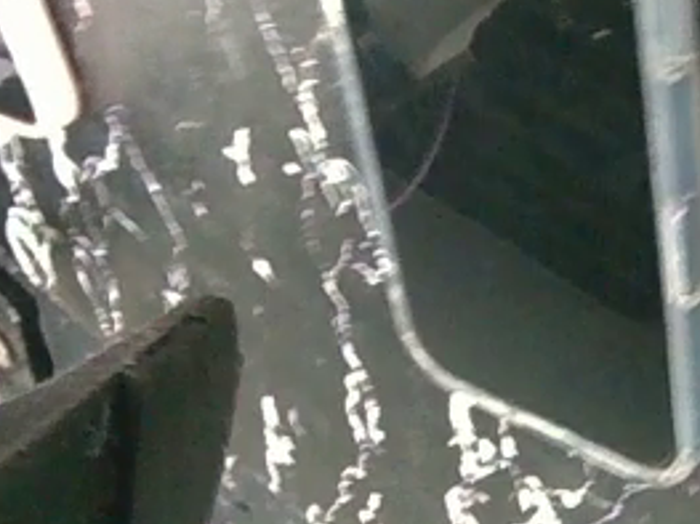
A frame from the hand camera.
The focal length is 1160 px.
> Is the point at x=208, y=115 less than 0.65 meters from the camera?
Yes
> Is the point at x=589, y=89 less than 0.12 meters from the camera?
No
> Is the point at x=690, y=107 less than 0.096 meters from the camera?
No
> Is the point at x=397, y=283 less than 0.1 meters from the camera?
No
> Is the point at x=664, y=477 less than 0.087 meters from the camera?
No
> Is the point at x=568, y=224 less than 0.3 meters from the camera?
Yes
